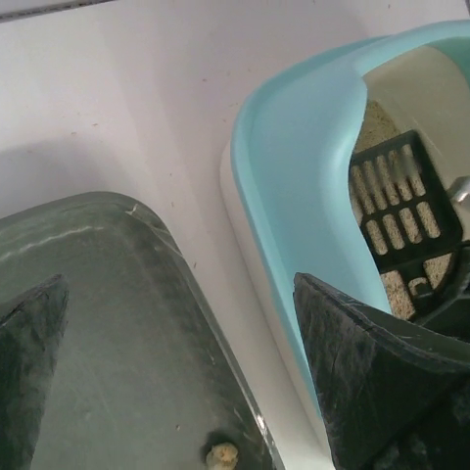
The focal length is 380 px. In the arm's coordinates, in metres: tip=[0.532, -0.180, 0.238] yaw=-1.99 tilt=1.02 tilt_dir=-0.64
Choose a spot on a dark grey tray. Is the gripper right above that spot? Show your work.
Dark grey tray: at (147, 392)
Where the gripper would land: (102, 278)
Error right in the image ≈ 0.044 m
Error up in the image ≈ -0.108 m
Image right, in the arm's axes = (cos(yaw), sin(yaw)) = (cos(-1.99), sin(-1.99)) = (-0.407, -0.913)
Image up, in the arm's axes = (-sin(yaw), cos(yaw)) = (0.913, -0.407)
Move = error right × image right + error up × image up = 0.044 × (-0.407, -0.913) + (-0.108) × (0.913, -0.407) = (-0.117, 0.004) m
New position = tip + move = (0.532, -0.180) + (-0.117, 0.004) = (0.415, -0.176) m
Length of the move = √((-0.117)² + 0.004²) = 0.117 m
Lined up (within 0.02 m)? 0.117 ≥ 0.02, so no
